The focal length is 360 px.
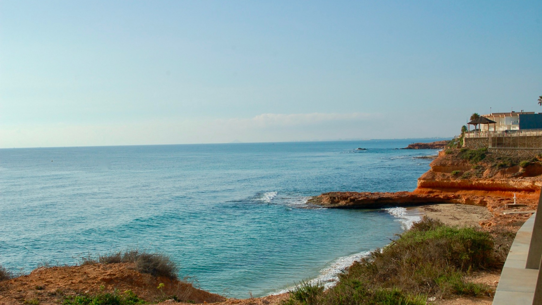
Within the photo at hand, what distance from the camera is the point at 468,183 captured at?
32.1 m

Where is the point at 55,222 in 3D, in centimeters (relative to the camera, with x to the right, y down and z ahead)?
(-1659, 537, 2784)

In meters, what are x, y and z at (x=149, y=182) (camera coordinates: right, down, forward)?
(-18.95, 4.59, 56.34)

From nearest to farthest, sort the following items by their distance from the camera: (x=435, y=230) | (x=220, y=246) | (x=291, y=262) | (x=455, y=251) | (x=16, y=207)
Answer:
(x=455, y=251) → (x=435, y=230) → (x=291, y=262) → (x=220, y=246) → (x=16, y=207)

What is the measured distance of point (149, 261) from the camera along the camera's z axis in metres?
12.5

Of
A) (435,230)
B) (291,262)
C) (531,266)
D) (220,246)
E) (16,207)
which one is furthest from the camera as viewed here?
(16,207)

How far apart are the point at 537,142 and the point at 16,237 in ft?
140

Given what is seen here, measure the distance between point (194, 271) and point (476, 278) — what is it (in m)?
12.2

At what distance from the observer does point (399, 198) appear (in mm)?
33031

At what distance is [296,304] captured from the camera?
6.89 metres

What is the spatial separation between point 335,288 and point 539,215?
3.86m

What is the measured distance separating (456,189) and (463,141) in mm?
10491

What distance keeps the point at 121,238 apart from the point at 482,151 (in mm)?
32426

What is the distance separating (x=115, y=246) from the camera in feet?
69.7

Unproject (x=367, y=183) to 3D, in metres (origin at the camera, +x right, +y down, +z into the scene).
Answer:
(12.87, 4.13, 48.34)

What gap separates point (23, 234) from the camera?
2444 centimetres

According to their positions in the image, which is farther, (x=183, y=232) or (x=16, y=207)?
(x=16, y=207)

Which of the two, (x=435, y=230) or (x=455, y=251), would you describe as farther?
(x=435, y=230)

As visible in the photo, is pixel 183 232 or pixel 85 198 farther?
pixel 85 198

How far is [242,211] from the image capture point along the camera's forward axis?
3231cm

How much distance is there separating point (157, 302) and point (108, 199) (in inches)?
1289

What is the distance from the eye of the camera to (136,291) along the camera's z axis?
10.5 metres

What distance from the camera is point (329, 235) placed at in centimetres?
2331
